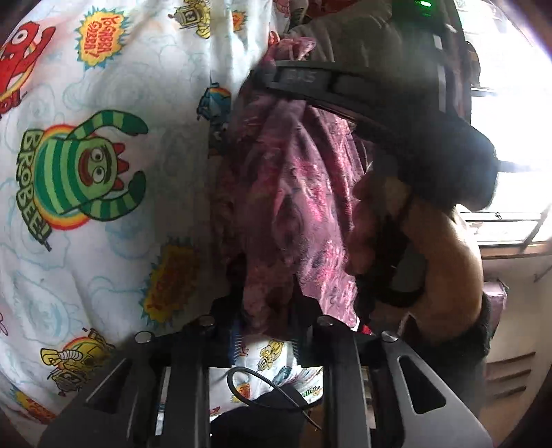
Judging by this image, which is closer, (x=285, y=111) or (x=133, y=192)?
(x=133, y=192)

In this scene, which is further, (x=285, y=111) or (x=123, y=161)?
(x=285, y=111)

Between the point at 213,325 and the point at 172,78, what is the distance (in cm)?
12.9

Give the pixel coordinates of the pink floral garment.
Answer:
[293,192]

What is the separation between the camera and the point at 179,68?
0.088 m

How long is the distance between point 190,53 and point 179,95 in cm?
3.0

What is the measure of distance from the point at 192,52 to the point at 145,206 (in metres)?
0.096

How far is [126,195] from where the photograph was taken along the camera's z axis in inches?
3.42

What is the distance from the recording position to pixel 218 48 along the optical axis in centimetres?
10.1

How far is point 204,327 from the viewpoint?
0.079 metres

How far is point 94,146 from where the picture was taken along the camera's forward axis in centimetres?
6.7

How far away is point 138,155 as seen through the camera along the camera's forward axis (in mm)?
89

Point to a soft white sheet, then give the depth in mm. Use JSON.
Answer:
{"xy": [103, 214], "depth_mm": 77}

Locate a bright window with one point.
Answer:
(517, 103)

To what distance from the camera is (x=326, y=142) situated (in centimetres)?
16.0

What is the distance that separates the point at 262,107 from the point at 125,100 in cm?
8.7

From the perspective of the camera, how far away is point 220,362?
0.070 meters

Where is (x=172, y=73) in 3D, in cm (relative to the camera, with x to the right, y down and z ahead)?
(-5.4, -8.5, 8.6)

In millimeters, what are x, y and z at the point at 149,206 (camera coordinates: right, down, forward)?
(-63, -11, 99)
